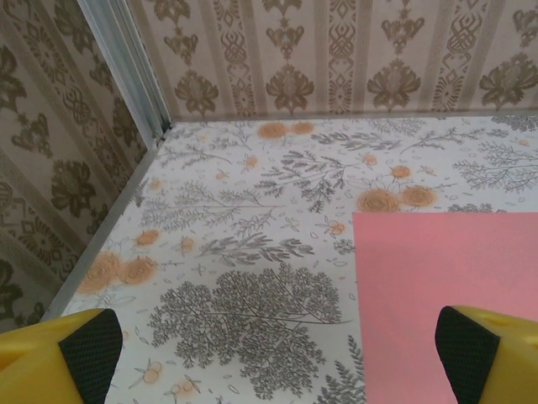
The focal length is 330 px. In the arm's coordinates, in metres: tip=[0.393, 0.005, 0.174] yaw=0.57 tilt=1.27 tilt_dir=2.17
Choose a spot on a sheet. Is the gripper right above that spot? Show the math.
Sheet: pixel (445, 287)
Spot straight below the gripper: below the image
Gap right in the image ≈ 0.121 m
Gap up in the image ≈ 0.098 m
Image right, in the arm's axes = (cos(yaw), sin(yaw)) = (cos(0.57), sin(0.57)) = (0.842, 0.540)
Image up, in the arm's axes = (-sin(yaw), cos(yaw)) = (-0.540, 0.842)
Move = gap right · image right + gap up · image up = 0.121 · (0.842, 0.540) + 0.098 · (-0.540, 0.842) = (0.049, 0.148) m
Target = tip + move = (0.393, 0.005) + (0.049, 0.148) = (0.442, 0.153) m
Length of the move = √(0.049² + 0.148²) = 0.156 m
Lined up (within 0.02 m)? 0.156 ≥ 0.02, so no
